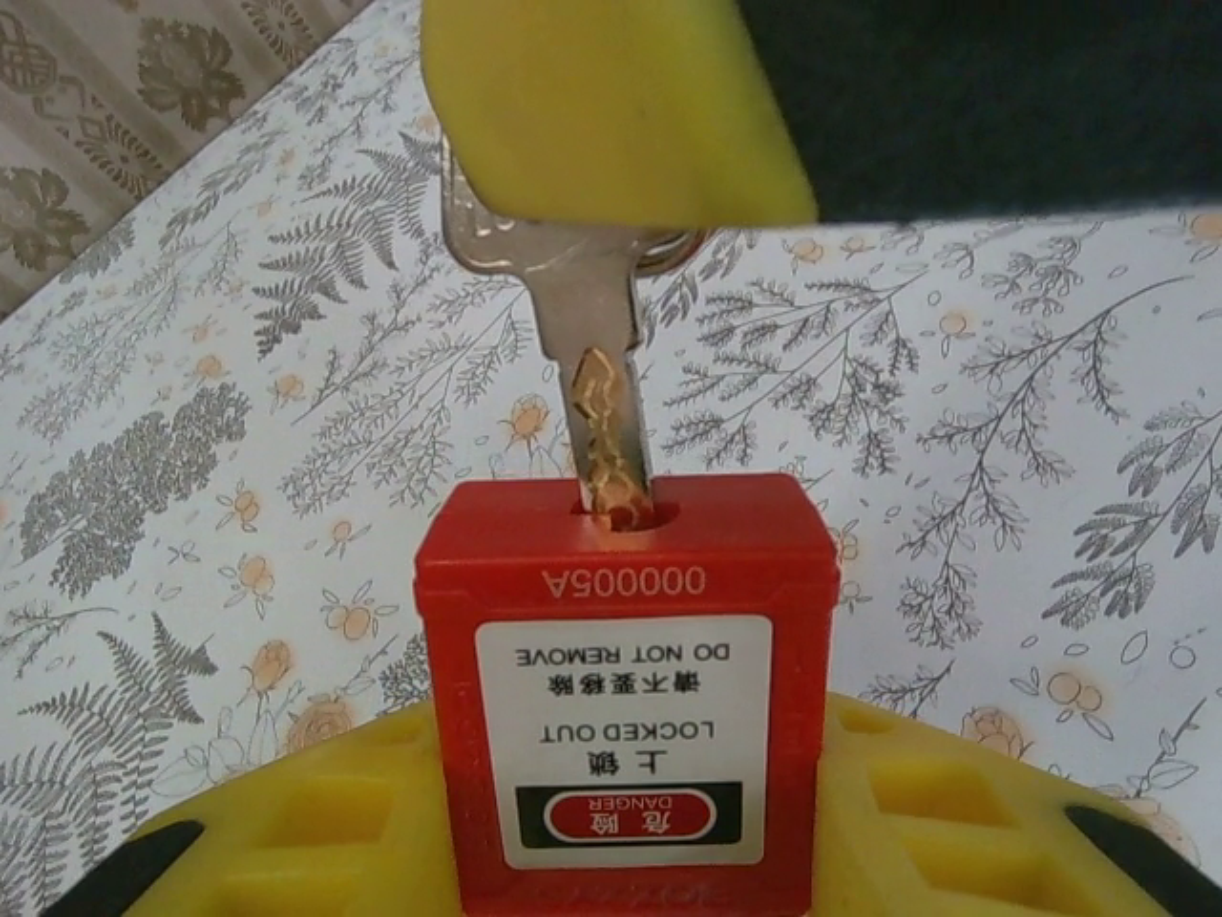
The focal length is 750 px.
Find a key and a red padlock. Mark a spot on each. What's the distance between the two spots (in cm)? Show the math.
Key: at (579, 272), depth ≈ 6.4 cm
Red padlock: at (631, 679), depth ≈ 6.8 cm
Difference across the image ≈ 3.6 cm
Depth difference = 6.8 - 6.4 = 0.4 cm
Total distance = √(difference across the image² + depth difference²) = √(3.6² + 0.4²) = 3.6 cm
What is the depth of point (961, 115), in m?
0.031
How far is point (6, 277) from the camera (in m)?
0.482
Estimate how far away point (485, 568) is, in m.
0.065
